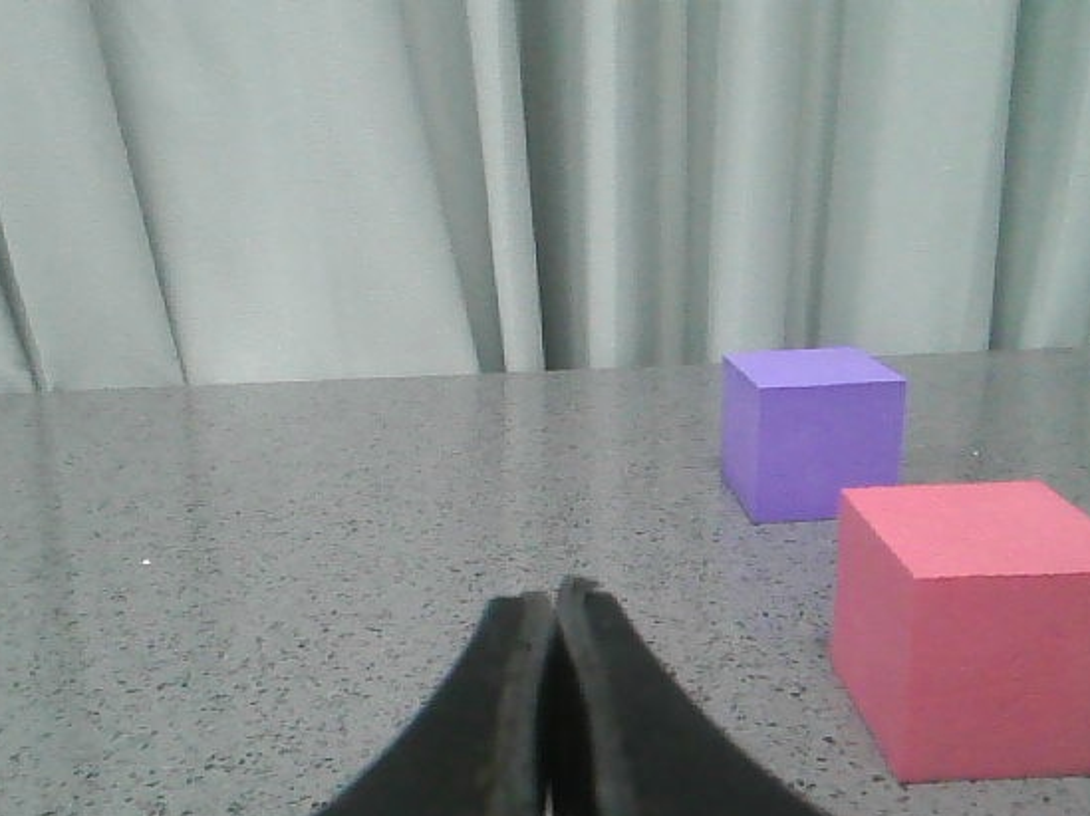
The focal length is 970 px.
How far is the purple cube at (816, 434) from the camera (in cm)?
42.3
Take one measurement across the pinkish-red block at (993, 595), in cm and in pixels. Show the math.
Real size ≈ 8.0 cm
Endpoints: (990, 483), (1000, 777)
Apparent size = √((1000 − 990)² + (777 − 483)²) = 294 px
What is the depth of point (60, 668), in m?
0.320
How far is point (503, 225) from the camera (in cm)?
62.2
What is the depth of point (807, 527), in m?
0.402
